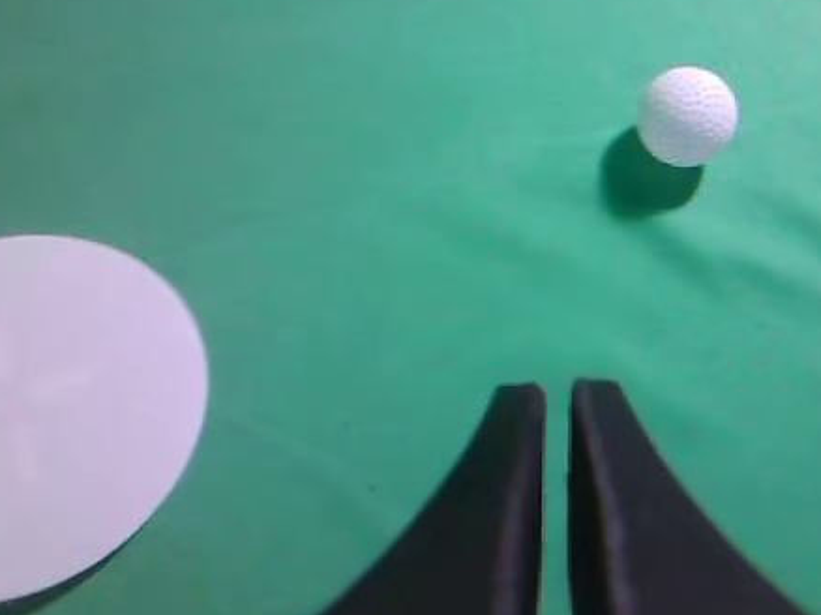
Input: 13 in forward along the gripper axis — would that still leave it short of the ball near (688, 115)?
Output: nope
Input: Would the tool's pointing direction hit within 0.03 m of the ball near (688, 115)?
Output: nope
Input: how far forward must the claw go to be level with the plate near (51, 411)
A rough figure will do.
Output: 0.16 m
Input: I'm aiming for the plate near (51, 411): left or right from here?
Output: left
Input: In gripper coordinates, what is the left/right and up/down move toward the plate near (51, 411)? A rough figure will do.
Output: 0.17 m to the left, then 0.10 m down
